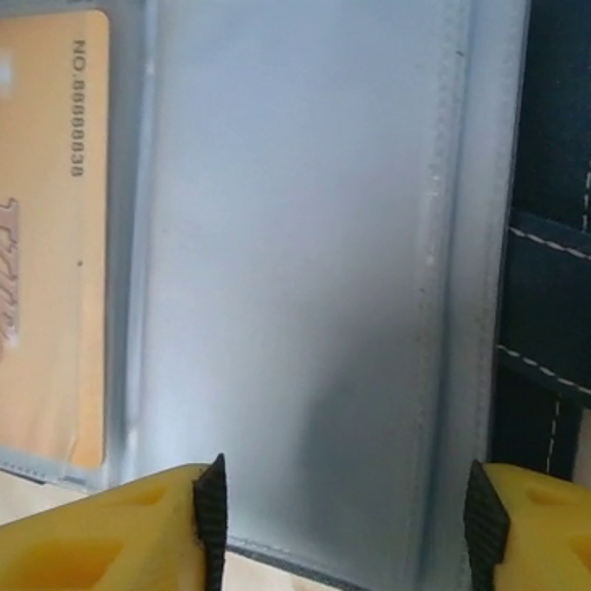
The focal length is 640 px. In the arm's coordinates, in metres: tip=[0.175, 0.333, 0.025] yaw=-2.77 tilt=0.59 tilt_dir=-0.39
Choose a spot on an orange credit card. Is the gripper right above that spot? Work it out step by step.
Orange credit card: pixel (7, 266)
Going straight down, the gripper lands at: (381, 463)
Offset right in the image ≈ -0.078 m
Offset up in the image ≈ 0.031 m
Image right, in the arm's axes = (cos(yaw), sin(yaw)) = (cos(-2.77), sin(-2.77)) = (-0.932, -0.363)
Image up, in the arm's axes = (-sin(yaw), cos(yaw)) = (0.363, -0.932)
Move = offset right × image right + offset up × image up = -0.078 × (-0.932, -0.363) + 0.031 × (0.363, -0.932) = (0.084, -0.001) m
Goal = tip + move = (0.175, 0.333) + (0.084, -0.001) = (0.259, 0.332) m
Distance to move = √(0.084² + (-0.001)²) = 0.084 m
Lined up (within 0.02 m)? 0.084 ≥ 0.02, so no
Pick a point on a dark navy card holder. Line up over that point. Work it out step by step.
Dark navy card holder: pixel (585, 102)
Going straight down, the gripper lands at: (381, 463)
Offset right in the image ≈ 0.031 m
Offset up in the image ≈ 0.057 m
Image right, in the arm's axes = (cos(yaw), sin(yaw)) = (cos(-2.77), sin(-2.77)) = (-0.932, -0.363)
Image up, in the arm's axes = (-sin(yaw), cos(yaw)) = (0.363, -0.932)
Move = offset right × image right + offset up × image up = 0.031 × (-0.932, -0.363) + 0.057 × (0.363, -0.932) = (-0.008, -0.064) m
Goal = tip + move = (0.175, 0.333) + (-0.008, -0.064) = (0.167, 0.269) m
Distance to move = √((-0.008)² + (-0.064)²) = 0.064 m
Already lined up (within 0.02 m)? 0.064 ≥ 0.02, so no
